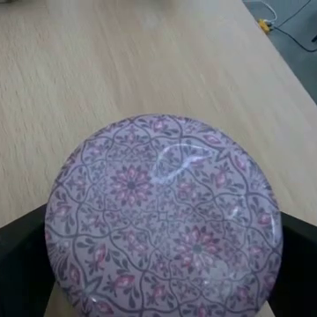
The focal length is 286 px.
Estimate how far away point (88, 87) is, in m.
0.127
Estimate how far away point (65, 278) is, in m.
0.075
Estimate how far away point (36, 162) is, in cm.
10.8
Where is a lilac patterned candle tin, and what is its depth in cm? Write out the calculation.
Position in the image: (164, 216)
Endpoints: (45, 215), (280, 215)
Span in pixels = 280 - 45 = 235 px
Physical span: about 6.4 cm
Distance = focal length * physical span / span in pixels = 286 * 6.4 / 235 = 7.8 cm
